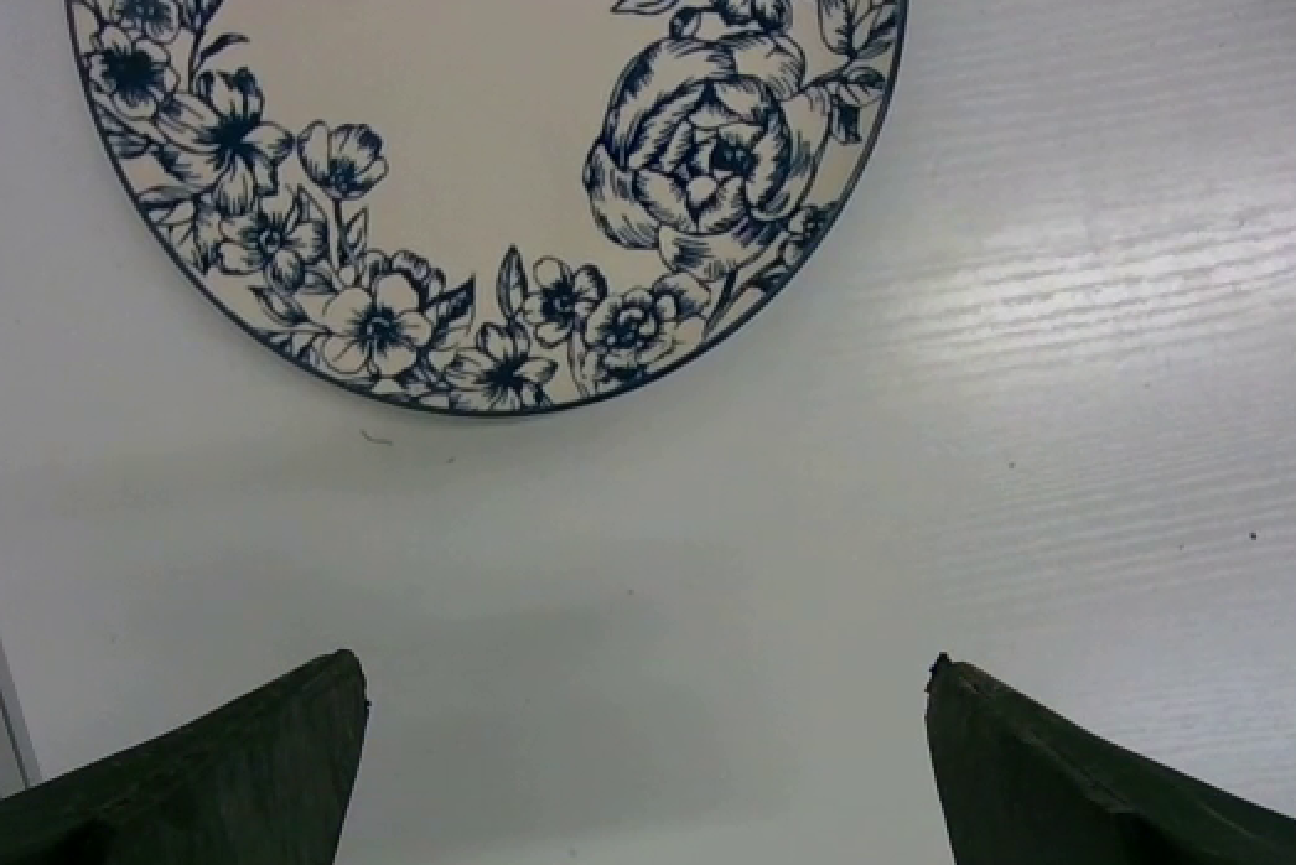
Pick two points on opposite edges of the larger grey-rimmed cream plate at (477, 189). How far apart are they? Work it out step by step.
True size ≈ 19.2 cm
Opposite edges: (130, 190), (851, 190)
Size in pixels = 851 - 130 = 721 px
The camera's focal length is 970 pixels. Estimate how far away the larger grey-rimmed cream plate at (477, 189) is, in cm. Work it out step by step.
Depth = focal length * true size / size in pixels = 970 * 19.2 / 721 = 25.8 cm
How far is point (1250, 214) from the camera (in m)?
0.26
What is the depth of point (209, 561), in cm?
29.8
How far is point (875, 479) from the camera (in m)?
0.28
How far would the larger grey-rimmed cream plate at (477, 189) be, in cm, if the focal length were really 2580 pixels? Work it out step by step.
Depth = focal length * true size / size in pixels = 2580 * 19.2 / 721 = 68.7 cm
